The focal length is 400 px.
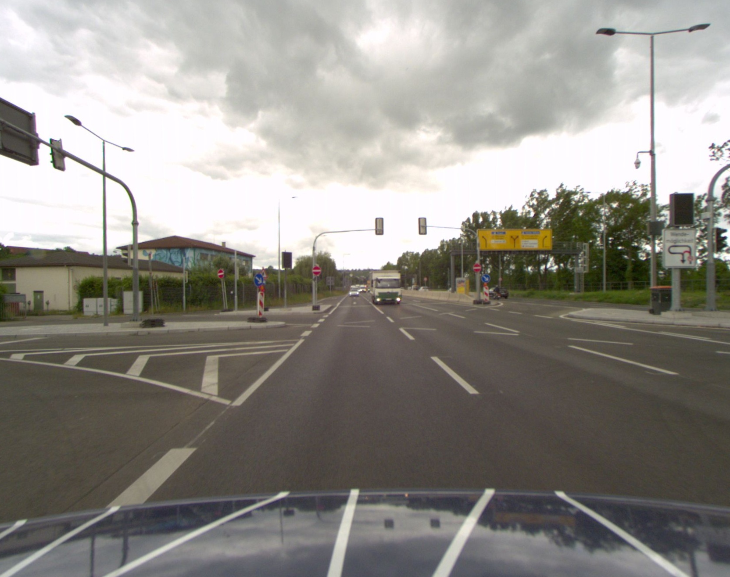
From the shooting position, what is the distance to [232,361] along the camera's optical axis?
9415 mm

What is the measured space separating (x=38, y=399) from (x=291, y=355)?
16.5 feet

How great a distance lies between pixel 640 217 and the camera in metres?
46.8

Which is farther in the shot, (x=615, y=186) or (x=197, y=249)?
(x=197, y=249)

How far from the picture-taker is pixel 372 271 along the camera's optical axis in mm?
38083

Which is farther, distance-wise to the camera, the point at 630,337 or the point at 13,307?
the point at 13,307

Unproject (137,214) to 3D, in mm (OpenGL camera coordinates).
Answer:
(-9493, 3058, -16368)

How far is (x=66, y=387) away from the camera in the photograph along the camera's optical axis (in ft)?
23.5

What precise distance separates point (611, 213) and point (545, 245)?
848 centimetres

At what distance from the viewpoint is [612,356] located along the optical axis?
28.8ft

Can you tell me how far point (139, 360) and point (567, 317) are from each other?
16.6 meters

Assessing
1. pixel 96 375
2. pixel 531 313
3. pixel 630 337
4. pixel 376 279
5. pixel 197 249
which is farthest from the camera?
pixel 197 249

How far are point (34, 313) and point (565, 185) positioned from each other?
264 feet

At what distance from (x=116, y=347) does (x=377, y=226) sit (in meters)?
20.7

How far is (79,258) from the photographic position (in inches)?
1810

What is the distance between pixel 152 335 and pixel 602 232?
54.4m

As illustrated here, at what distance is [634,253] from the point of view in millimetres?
49596

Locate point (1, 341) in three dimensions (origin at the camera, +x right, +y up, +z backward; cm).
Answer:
(-1360, -197, -1460)

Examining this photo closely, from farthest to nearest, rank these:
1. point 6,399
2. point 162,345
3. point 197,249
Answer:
1. point 197,249
2. point 162,345
3. point 6,399

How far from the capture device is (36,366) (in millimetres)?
9337

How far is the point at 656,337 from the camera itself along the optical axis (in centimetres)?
1122

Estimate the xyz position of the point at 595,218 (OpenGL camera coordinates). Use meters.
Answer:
(30.16, 9.12, -53.17)

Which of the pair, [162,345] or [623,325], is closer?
[162,345]
